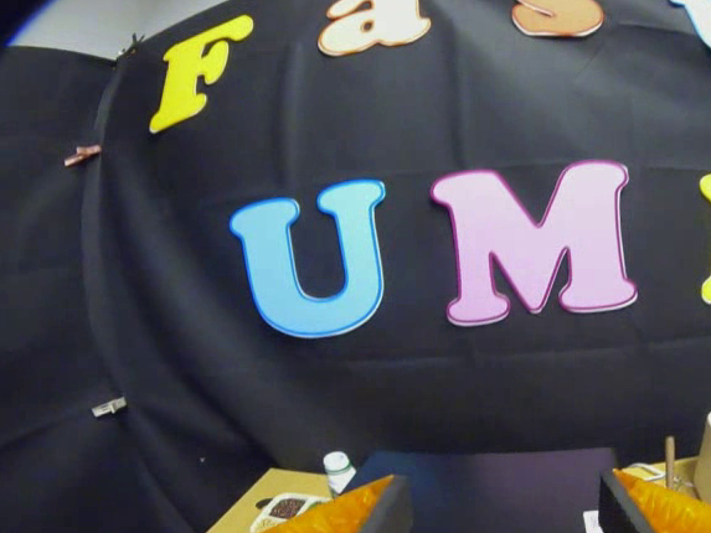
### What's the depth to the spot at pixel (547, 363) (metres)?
0.67 metres

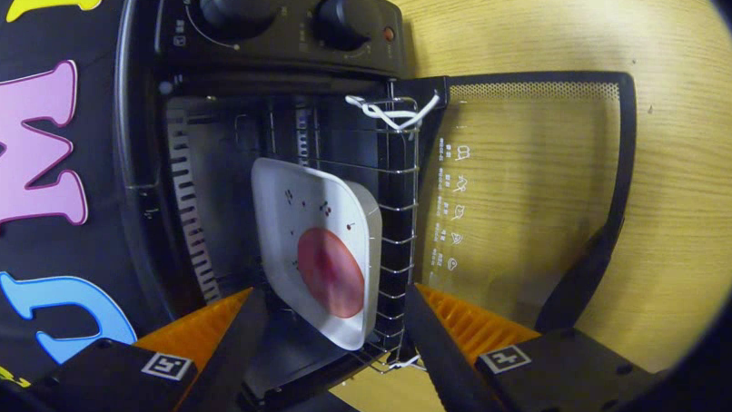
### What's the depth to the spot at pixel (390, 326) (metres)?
0.21 metres

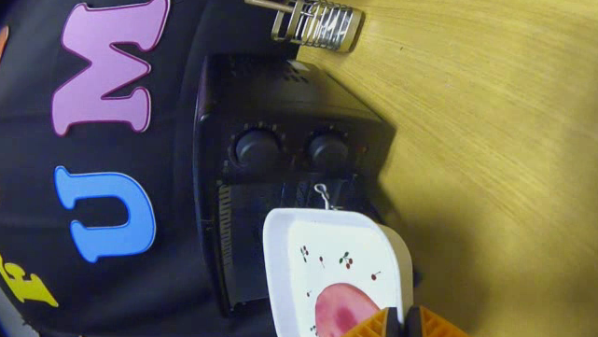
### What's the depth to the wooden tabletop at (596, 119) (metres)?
0.11 metres

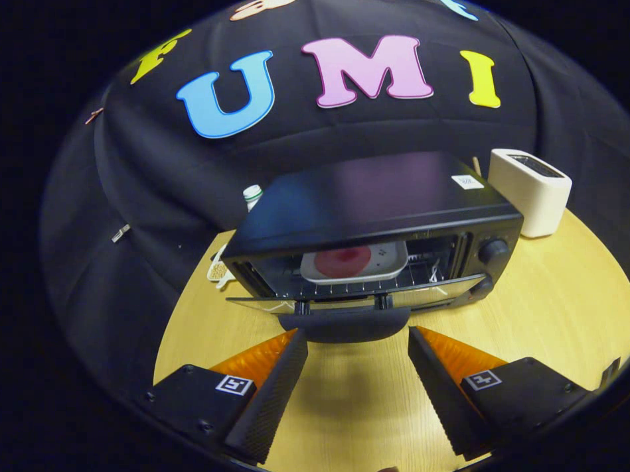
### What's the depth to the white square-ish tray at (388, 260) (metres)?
0.27 metres

